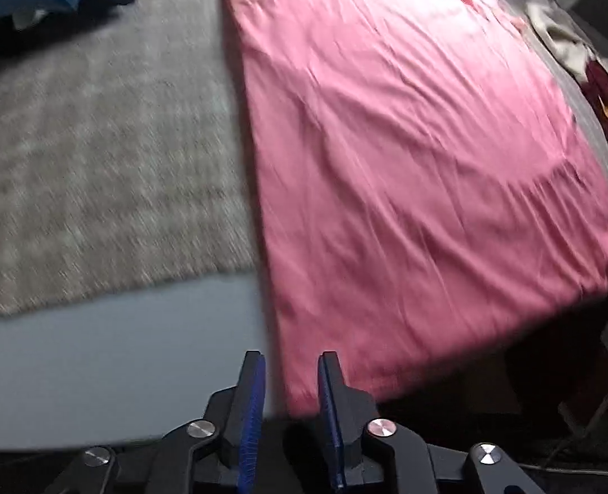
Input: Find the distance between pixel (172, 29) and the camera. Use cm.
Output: 24.7 cm
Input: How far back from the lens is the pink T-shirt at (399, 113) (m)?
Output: 0.254 m
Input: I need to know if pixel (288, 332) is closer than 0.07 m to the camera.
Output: No
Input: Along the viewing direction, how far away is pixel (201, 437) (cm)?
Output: 7.1 cm
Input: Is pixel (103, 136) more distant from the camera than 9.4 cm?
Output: Yes
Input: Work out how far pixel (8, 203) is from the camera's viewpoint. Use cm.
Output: 16.8 cm
